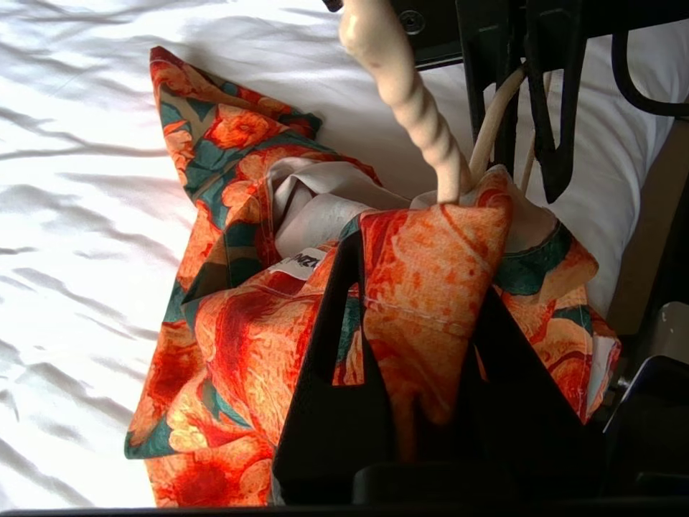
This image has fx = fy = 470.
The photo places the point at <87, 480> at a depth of 14 inches.
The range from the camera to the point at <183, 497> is 13 inches.
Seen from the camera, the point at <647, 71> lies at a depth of 18 inches.
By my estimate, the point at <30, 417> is 14 inches from the camera.
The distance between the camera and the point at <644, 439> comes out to 12 inches.
